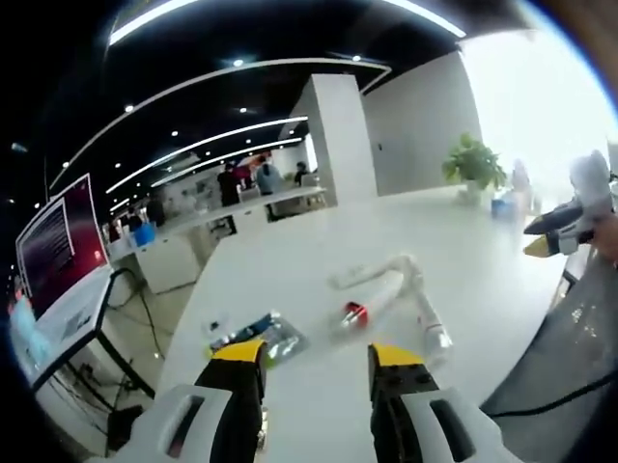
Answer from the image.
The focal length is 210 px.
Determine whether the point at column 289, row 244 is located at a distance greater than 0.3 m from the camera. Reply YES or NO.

YES.

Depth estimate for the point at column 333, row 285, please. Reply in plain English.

In this image, the depth of the point at column 333, row 285 is roughly 0.444 m.

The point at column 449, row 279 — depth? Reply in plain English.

Seen from the camera, the point at column 449, row 279 lies at a depth of 0.361 m.

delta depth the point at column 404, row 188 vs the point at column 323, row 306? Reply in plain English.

The point at column 404, row 188 is more remote from the camera than the point at column 323, row 306 by 2.600 m.

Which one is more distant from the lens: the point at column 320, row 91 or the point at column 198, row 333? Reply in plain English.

Of the point at column 320, row 91 and the point at column 198, row 333, the more distant from the viewpoint is the point at column 320, row 91.

